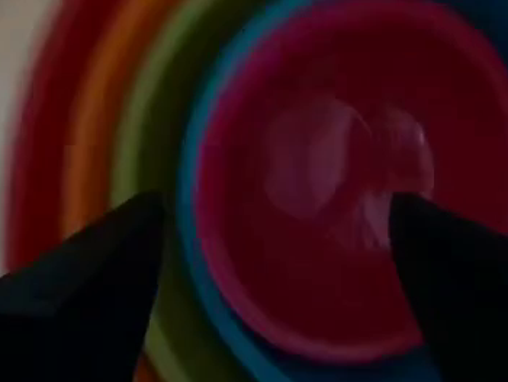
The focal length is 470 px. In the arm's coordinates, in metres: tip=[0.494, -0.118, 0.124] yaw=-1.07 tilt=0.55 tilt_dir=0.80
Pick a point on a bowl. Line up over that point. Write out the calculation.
Bowl: at (366, 112)
Where the gripper would land: (303, 216)
Offset right in the image ≈ 0.022 m
Offset up in the image ≈ 0.034 m
Image right, in the arm's axes = (cos(yaw), sin(yaw)) = (cos(-1.07), sin(-1.07)) = (0.480, -0.877)
Image up, in the arm's axes = (-sin(yaw), cos(yaw)) = (0.877, 0.480)
Move = offset right * image right + offset up * image up = 0.022 * (0.480, -0.877) + 0.034 * (0.877, 0.480) = (0.040, -0.003) m
New position = tip + move = (0.494, -0.118) + (0.040, -0.003) = (0.534, -0.121) m
Distance to move = sqrt(0.040^2 + (-0.003)^2) = 0.040 m
Lined up to begin with (within 0.02 m)? 0.040 >= 0.02, so no
